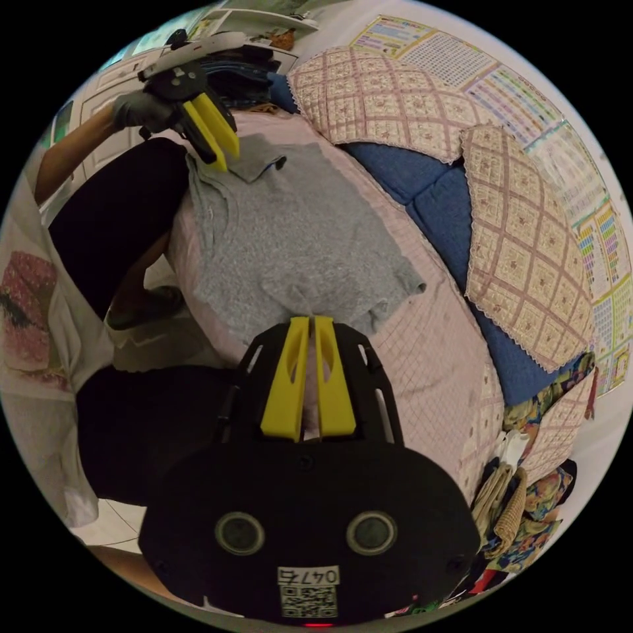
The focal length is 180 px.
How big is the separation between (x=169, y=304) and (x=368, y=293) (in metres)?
0.964

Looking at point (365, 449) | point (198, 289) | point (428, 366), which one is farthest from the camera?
point (428, 366)

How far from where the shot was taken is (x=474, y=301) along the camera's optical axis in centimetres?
66.1

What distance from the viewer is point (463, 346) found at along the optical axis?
0.561 metres

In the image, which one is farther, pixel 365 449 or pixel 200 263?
pixel 200 263

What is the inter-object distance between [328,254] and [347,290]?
8.6cm

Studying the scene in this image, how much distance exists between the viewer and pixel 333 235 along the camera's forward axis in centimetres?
40.3

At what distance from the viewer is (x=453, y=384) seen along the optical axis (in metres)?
0.461

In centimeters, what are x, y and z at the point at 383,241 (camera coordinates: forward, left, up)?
(49.8, -20.1, 22.8)

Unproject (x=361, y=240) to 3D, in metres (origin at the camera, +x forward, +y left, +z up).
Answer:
(0.448, -0.118, 0.204)

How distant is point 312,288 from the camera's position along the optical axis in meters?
0.334

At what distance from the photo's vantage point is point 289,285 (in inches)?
12.62

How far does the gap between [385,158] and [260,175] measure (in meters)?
0.652

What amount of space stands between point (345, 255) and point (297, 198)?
0.624 ft

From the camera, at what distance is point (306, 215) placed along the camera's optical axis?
0.387m

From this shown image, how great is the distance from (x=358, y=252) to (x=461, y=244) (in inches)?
22.41

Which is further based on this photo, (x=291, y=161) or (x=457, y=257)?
(x=457, y=257)

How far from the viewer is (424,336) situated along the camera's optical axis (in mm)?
454

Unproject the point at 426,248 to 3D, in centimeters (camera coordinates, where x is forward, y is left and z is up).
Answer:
(69.1, -49.0, 30.9)

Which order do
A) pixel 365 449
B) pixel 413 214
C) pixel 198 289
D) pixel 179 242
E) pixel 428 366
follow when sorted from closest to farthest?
pixel 365 449, pixel 198 289, pixel 179 242, pixel 428 366, pixel 413 214

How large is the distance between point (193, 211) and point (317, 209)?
0.958 feet

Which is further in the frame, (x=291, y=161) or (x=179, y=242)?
(x=291, y=161)

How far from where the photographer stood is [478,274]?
596 millimetres
